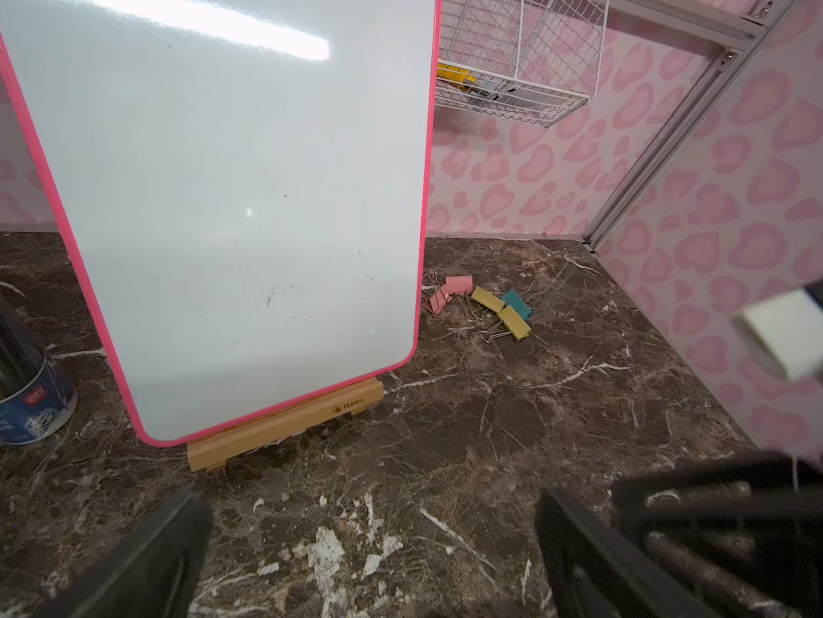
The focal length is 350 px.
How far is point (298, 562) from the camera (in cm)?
30.8
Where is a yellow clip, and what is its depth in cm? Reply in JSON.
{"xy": [482, 294], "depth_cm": 55.3}
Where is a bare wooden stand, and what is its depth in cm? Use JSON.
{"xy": [242, 439], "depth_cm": 30.6}
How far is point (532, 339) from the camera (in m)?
0.541
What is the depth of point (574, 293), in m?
0.637
